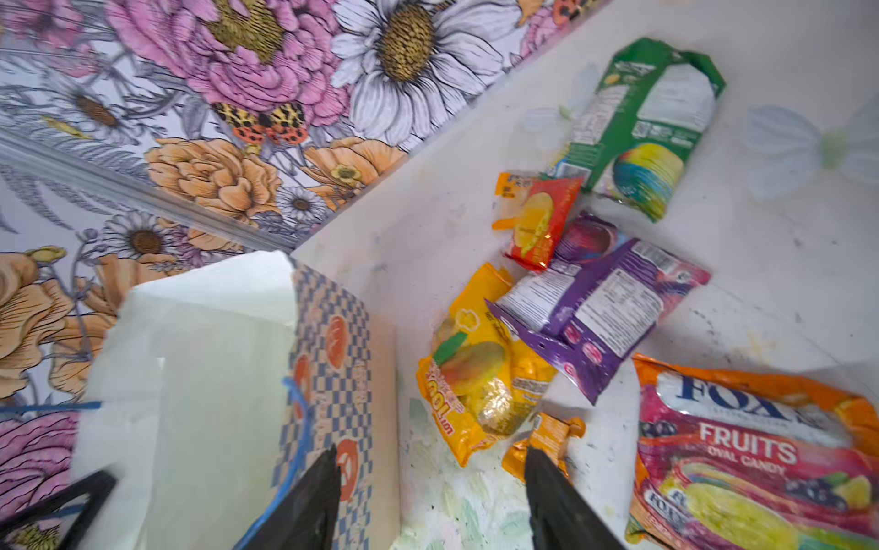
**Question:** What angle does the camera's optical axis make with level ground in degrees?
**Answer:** 46

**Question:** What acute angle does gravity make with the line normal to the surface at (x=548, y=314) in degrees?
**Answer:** 8

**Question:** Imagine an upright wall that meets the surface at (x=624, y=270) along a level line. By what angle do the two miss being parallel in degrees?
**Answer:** 61

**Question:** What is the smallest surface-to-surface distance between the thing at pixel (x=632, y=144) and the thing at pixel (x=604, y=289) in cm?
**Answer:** 2

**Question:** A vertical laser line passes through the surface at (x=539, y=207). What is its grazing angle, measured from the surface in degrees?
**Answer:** 70

